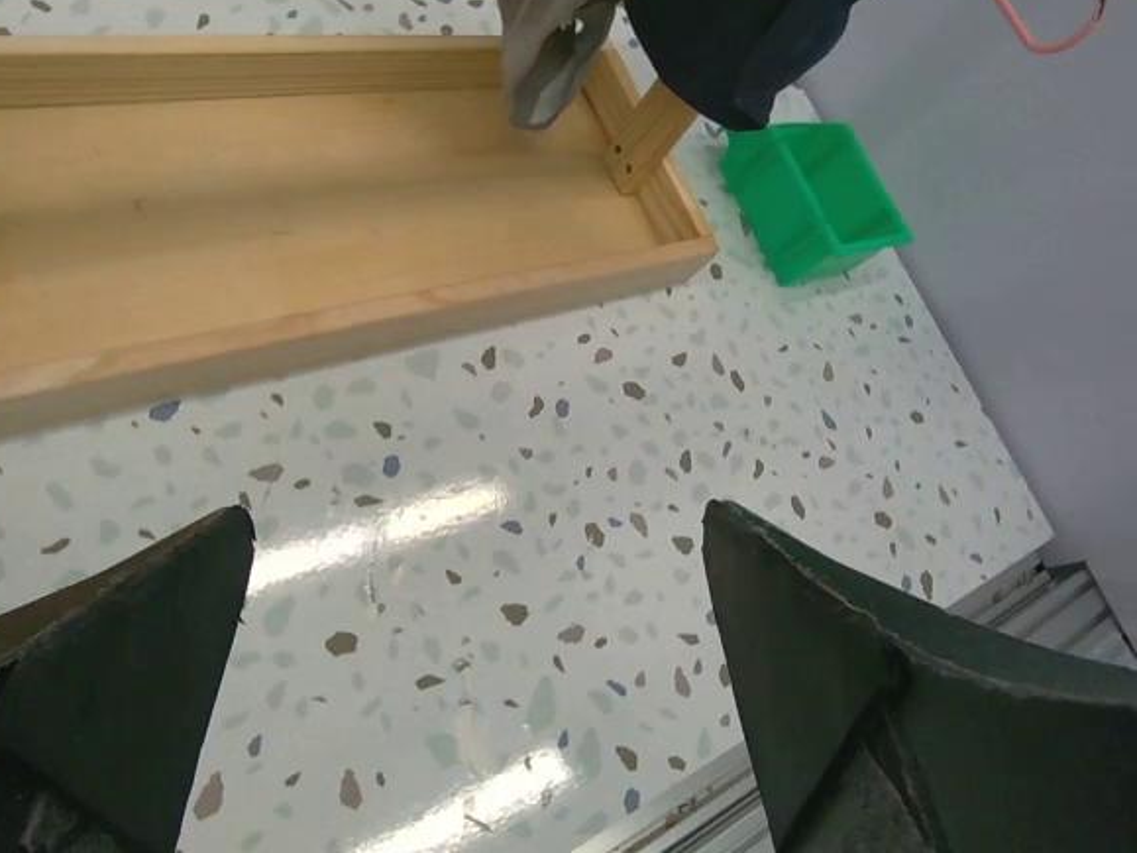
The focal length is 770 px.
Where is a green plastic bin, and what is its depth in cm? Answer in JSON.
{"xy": [819, 213], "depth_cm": 69.5}
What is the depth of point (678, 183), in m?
0.672
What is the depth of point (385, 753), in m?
0.446
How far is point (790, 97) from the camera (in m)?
0.904
